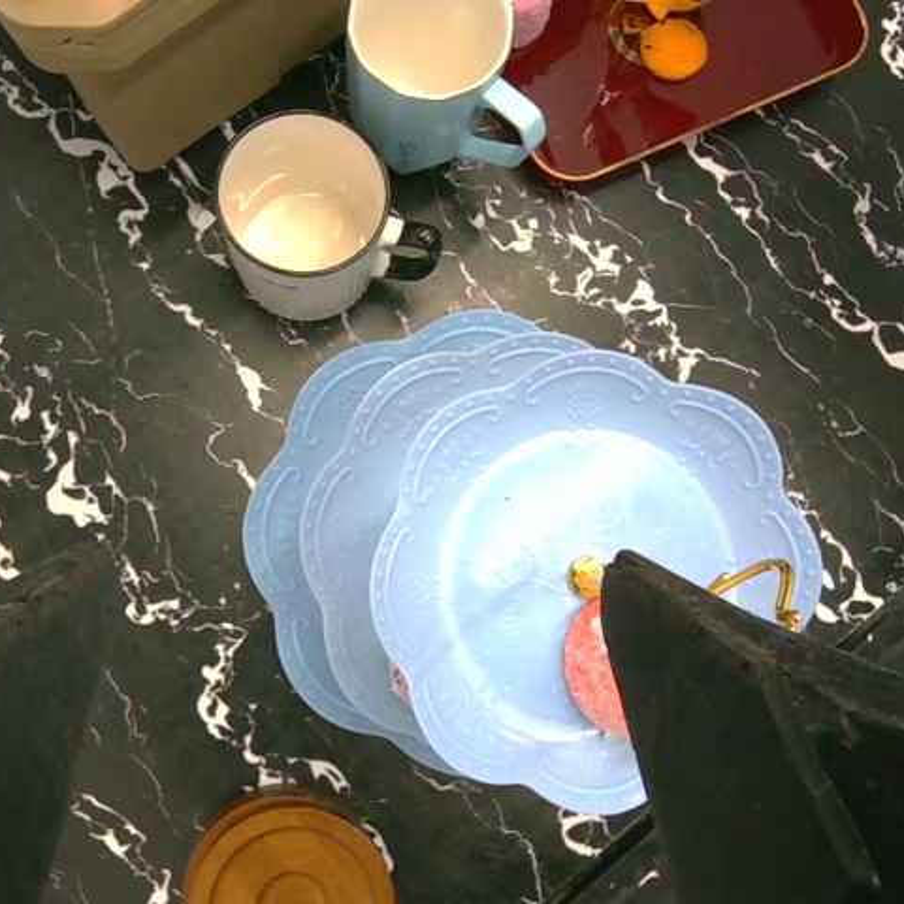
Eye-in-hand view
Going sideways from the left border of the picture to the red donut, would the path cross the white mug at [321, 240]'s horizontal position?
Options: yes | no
yes
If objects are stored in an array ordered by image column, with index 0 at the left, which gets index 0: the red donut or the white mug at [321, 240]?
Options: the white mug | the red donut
the white mug
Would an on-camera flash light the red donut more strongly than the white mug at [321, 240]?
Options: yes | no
yes
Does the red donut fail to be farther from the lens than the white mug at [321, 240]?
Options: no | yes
yes
